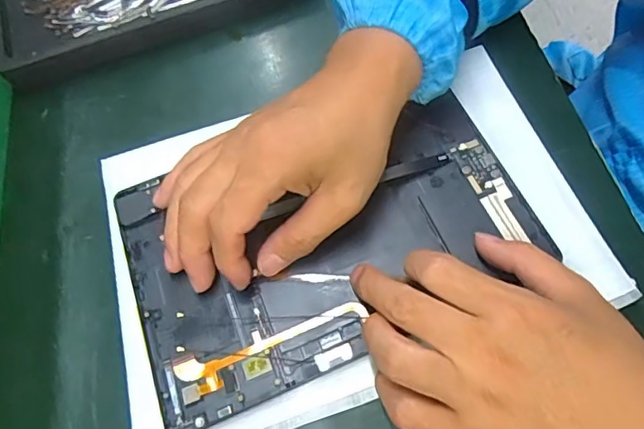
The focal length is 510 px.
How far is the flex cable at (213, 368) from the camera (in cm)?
28.5
